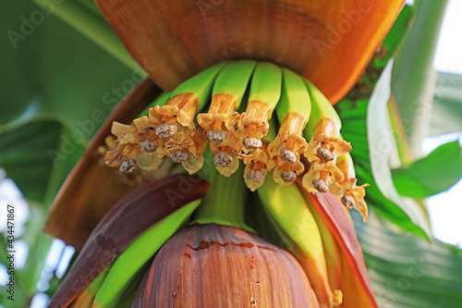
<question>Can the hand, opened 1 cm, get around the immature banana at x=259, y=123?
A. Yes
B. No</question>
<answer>B</answer>
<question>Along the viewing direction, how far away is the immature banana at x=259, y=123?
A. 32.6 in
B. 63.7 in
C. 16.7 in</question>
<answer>C</answer>
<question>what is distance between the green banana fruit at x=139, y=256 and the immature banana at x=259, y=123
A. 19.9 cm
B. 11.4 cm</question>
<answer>B</answer>
